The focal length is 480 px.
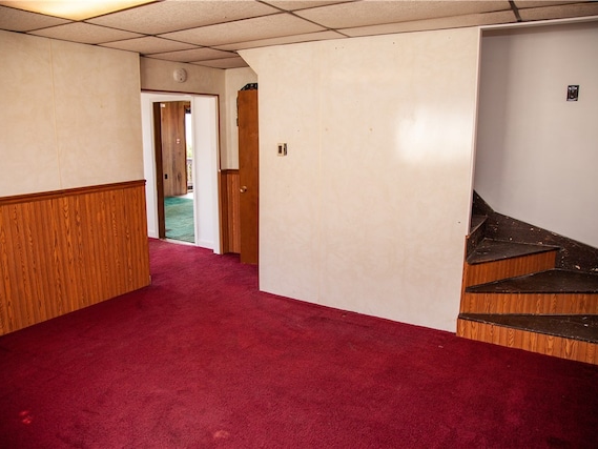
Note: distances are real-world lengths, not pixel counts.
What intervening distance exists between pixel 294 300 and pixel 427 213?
159cm

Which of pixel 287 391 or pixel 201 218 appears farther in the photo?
pixel 201 218

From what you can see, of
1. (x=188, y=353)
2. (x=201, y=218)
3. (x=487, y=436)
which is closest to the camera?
(x=487, y=436)

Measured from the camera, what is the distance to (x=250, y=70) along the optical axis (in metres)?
5.84

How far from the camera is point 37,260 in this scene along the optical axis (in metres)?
4.01

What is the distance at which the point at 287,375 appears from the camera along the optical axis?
10.7 ft

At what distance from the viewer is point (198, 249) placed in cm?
670

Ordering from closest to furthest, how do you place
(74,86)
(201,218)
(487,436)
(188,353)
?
(487,436) → (188,353) → (74,86) → (201,218)

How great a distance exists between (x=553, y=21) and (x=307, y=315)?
2976 mm

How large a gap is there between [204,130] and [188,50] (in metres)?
1.96

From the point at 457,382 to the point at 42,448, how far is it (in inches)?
98.2

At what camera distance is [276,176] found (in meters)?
4.67

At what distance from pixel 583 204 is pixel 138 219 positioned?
13.7 feet

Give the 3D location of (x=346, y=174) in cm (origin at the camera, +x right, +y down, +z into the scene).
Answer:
(42, -45, 428)

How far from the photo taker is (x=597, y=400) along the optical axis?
2.96 m

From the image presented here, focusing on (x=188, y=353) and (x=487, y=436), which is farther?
(x=188, y=353)

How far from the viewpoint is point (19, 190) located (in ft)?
12.6

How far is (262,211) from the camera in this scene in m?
4.84

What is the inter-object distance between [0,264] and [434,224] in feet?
11.4

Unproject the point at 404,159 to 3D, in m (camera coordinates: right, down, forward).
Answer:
(0.87, -0.54, 3.99)

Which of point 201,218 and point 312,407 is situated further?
point 201,218

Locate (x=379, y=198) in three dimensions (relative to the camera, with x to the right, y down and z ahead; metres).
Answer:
(0.70, -0.23, 4.16)

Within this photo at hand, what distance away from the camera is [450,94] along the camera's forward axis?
371 centimetres
